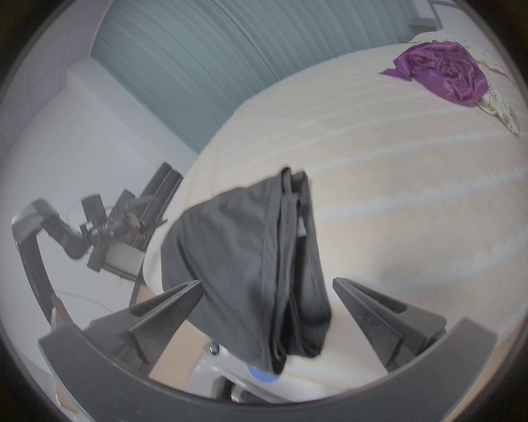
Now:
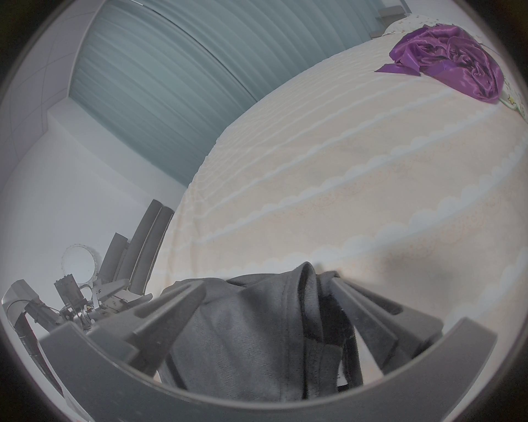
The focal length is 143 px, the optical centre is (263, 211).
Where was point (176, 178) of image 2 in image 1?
[188, 145]
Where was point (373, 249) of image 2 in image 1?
[327, 168]
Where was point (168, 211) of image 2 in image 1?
[176, 176]
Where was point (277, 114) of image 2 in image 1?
[292, 95]
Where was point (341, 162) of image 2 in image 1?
[324, 129]
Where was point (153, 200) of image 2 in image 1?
[164, 163]
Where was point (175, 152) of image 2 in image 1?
[191, 119]
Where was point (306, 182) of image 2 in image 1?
[300, 139]
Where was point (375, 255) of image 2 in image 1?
[328, 170]
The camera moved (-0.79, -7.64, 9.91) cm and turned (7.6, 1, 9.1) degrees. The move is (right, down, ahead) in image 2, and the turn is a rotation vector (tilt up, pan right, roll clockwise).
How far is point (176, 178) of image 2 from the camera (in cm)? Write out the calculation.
In image 1: (188, 145)
Lens distortion: too large to triangulate
Depth ≈ 197.9 cm
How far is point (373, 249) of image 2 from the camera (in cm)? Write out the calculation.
In image 1: (327, 168)
Lens distortion: too large to triangulate
Depth ≈ 9.1 cm
